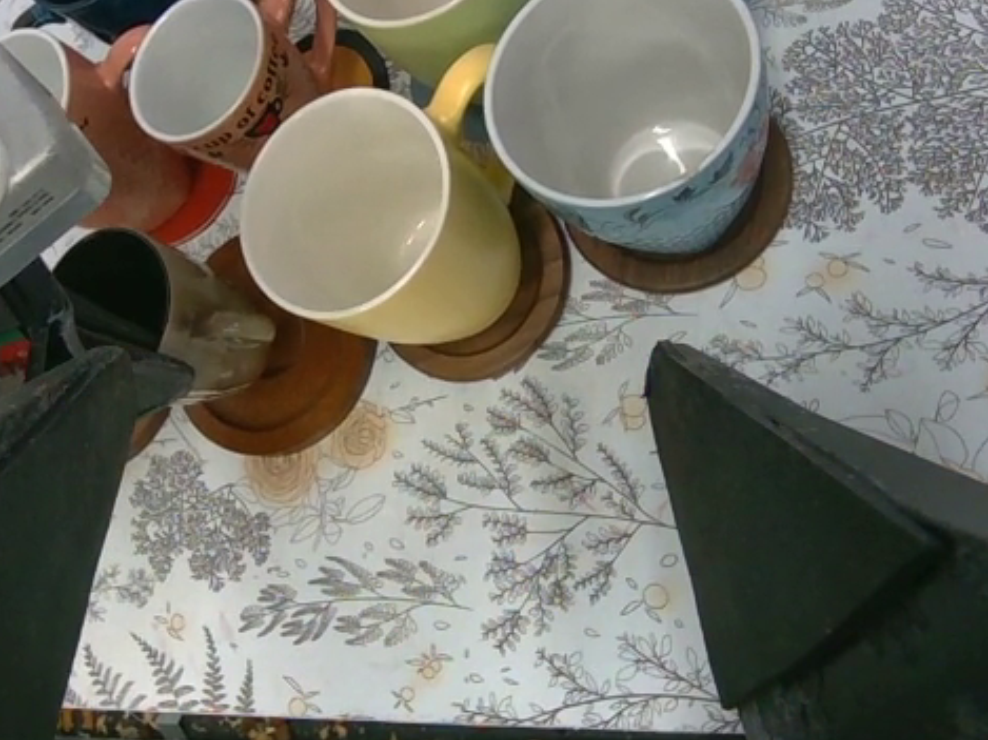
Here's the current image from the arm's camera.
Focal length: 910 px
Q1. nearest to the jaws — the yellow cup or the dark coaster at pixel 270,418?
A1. The yellow cup.

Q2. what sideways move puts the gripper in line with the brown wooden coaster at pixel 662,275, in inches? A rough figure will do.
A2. I'd say 4 inches right.

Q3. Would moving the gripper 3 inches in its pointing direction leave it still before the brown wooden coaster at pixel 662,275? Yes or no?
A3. yes

